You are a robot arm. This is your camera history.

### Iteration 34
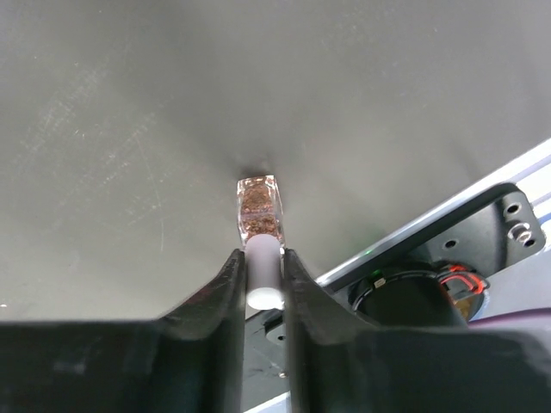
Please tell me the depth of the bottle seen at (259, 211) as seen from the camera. 0.158 m
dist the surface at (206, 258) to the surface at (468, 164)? 0.165 m

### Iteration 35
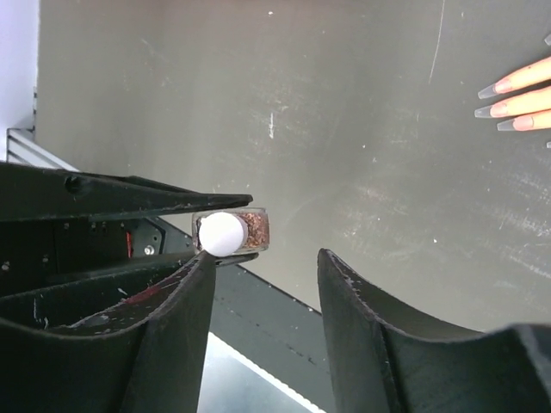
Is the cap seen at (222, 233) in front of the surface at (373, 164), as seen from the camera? yes

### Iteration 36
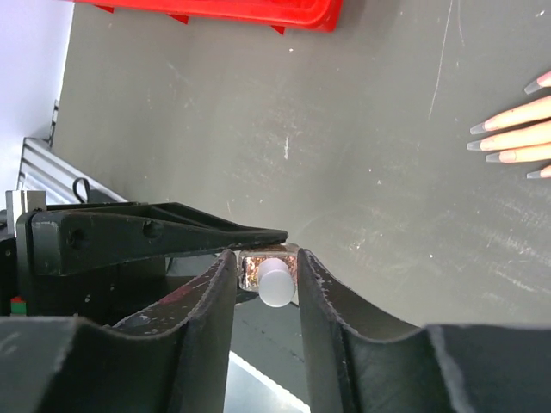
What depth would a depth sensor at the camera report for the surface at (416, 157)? 0.351 m
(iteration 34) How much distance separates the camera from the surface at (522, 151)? 0.187 m
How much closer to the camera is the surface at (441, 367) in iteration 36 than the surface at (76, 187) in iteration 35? 0.099 m
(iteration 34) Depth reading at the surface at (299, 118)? 0.162 m
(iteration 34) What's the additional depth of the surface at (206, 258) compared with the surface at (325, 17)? 0.078 m
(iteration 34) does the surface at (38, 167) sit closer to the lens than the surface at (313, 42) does no
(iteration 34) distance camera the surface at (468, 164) 0.189 m
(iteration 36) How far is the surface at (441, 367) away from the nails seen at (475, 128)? 0.353 m
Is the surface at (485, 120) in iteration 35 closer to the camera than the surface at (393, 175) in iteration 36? yes
